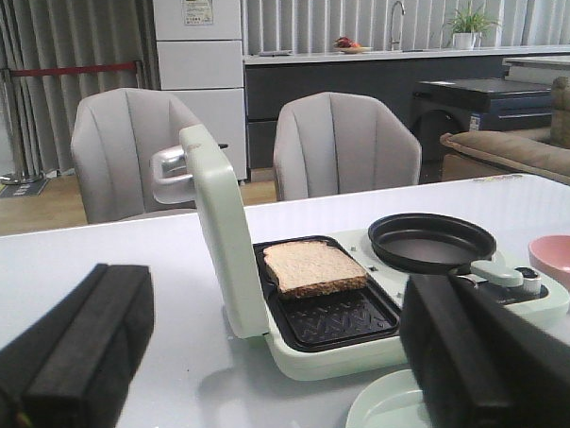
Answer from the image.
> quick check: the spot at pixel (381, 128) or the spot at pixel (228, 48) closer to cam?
the spot at pixel (381, 128)
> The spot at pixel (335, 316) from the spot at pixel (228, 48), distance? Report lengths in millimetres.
around 2943 mm
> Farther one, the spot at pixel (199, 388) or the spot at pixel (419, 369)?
the spot at pixel (199, 388)
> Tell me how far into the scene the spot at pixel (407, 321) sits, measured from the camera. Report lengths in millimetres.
around 108 mm
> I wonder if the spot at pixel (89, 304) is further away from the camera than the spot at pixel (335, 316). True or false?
false
